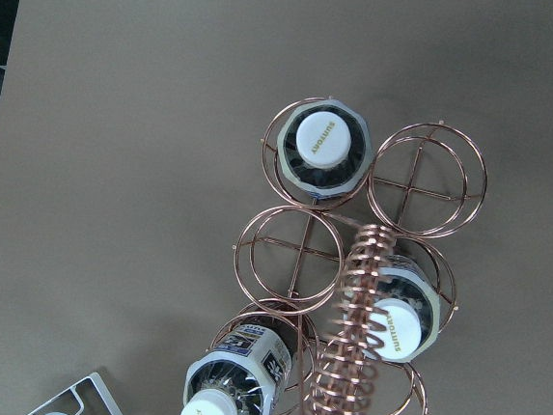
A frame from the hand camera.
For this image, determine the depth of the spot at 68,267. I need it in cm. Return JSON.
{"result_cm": 50.2}
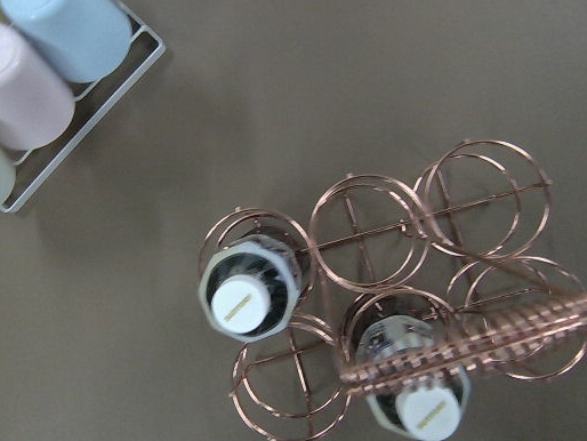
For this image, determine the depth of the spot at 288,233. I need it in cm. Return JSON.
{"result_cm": 49.2}
